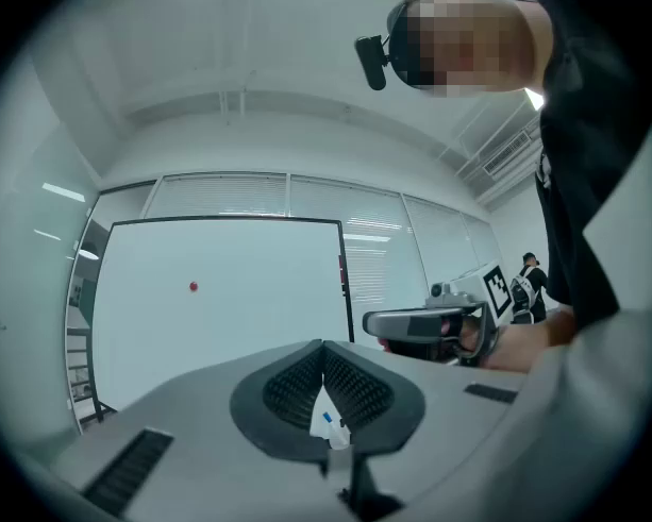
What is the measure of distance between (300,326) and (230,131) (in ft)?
6.203

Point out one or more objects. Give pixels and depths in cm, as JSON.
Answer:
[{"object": "whiteboard", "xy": [247, 340], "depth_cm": 47.7}, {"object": "magnet", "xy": [194, 287], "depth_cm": 48.1}]

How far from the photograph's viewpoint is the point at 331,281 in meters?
0.621

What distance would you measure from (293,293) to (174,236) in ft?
1.829

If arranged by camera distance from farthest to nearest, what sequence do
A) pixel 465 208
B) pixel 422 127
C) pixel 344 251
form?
pixel 465 208, pixel 422 127, pixel 344 251

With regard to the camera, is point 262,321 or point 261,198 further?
point 261,198

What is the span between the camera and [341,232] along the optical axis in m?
0.708

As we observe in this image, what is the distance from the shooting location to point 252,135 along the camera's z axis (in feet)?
4.092

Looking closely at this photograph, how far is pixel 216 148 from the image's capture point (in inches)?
43.09

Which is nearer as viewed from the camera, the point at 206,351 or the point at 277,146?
the point at 206,351

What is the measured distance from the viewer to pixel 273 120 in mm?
1404

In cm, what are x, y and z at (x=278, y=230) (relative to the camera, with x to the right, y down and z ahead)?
(-19.6, -12.7, 63.6)

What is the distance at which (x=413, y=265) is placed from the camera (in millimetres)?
1249

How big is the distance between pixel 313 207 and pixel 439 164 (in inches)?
98.89

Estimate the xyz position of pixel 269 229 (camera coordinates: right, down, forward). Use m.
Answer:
(-0.230, -0.131, 0.629)

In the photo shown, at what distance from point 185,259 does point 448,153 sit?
3.270 m

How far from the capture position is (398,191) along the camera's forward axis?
4.806 ft

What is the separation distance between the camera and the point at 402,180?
5.224ft
